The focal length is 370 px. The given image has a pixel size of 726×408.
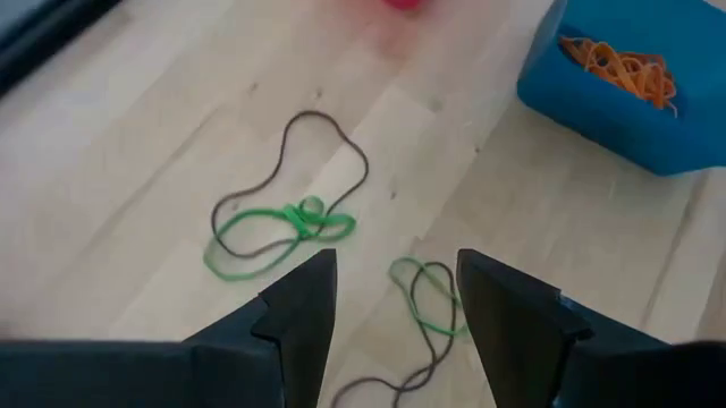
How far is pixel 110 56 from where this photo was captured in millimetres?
275

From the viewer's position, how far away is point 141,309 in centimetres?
23.8

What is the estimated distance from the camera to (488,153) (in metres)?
0.310

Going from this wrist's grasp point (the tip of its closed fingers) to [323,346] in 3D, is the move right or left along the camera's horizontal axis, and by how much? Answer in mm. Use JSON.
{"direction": "left", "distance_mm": 20}

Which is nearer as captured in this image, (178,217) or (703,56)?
(178,217)

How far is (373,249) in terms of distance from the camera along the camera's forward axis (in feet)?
0.898

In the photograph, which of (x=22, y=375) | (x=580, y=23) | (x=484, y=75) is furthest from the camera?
(x=580, y=23)

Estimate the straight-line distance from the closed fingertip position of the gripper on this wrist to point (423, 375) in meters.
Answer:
0.181

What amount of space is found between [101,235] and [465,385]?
272 millimetres

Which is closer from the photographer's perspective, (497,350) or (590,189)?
(497,350)

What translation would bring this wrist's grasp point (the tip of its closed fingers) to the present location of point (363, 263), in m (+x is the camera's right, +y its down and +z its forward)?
(-0.012, 0.022, 0.160)

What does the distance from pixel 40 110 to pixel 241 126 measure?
0.137m

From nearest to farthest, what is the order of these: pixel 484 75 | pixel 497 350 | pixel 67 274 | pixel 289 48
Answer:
pixel 497 350 < pixel 67 274 < pixel 289 48 < pixel 484 75

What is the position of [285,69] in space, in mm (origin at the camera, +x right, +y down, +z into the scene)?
(-66, -112, 297)

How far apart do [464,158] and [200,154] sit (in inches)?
8.14

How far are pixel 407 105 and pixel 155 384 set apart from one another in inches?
11.67

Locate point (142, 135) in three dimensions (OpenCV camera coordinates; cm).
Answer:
(-16.3, -5.3, 26.5)

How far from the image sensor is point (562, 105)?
0.307 meters

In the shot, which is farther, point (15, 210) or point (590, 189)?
point (590, 189)

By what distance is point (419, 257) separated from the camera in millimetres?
278

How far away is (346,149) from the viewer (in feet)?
0.950

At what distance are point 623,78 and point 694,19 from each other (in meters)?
0.082

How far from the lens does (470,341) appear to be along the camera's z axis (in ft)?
0.883

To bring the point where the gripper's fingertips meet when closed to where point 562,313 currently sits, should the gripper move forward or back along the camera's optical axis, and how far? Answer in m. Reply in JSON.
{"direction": "back", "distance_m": 0.042}

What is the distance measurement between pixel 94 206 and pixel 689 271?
473 millimetres

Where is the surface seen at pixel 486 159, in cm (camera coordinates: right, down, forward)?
(10.1, -4.1, 30.8)

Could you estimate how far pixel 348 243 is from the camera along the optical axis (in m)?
0.272
